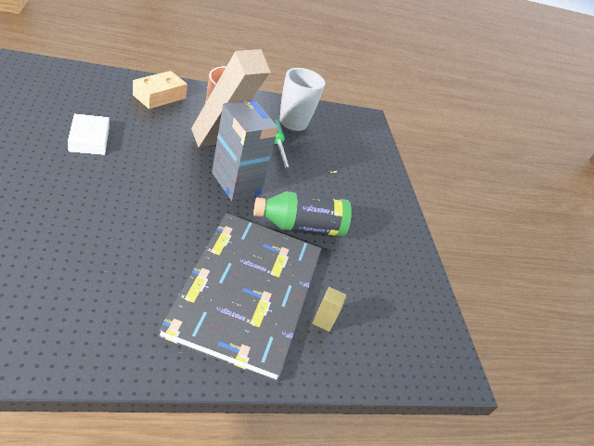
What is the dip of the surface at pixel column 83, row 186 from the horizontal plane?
0 degrees.
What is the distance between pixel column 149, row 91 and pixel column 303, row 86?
29.1 cm.
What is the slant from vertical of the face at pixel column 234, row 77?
0 degrees.
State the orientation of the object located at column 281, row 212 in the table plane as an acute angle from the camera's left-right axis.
4 degrees.
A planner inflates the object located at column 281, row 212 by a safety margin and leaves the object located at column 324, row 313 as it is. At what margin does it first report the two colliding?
14.0 cm.
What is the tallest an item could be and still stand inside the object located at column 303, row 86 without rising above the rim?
9.6 cm.
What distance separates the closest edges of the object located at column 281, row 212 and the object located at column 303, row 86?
24.1 cm.
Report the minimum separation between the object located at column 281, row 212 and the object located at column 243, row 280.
1.0 cm.
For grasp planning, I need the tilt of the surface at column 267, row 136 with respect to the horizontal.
90 degrees.
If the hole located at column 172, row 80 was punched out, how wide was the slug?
2.6 cm.
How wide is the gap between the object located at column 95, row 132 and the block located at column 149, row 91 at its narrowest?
9.8 cm.
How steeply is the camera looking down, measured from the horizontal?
43 degrees.
